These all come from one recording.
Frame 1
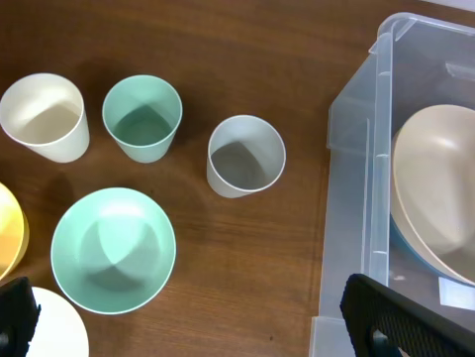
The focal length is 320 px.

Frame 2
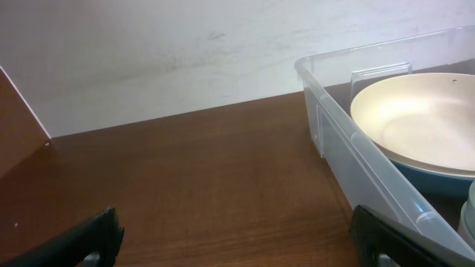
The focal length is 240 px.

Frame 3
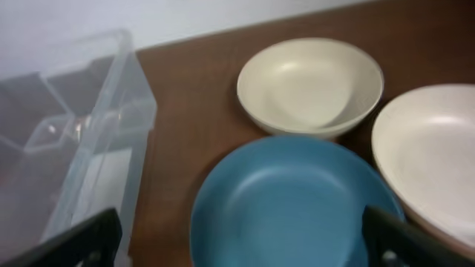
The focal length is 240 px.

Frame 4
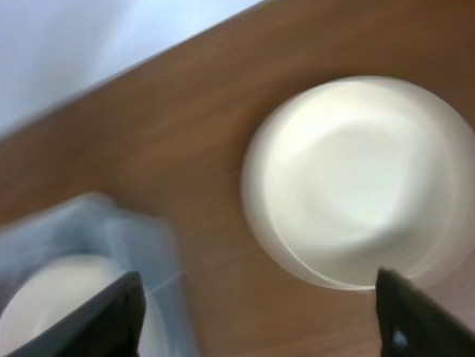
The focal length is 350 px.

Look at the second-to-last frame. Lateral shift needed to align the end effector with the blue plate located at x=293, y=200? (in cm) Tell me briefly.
6.8 centimetres right.
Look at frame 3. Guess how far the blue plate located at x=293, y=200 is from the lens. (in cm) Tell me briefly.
Looks like 29.1 centimetres.
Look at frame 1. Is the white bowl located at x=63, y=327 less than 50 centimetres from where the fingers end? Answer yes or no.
Yes.
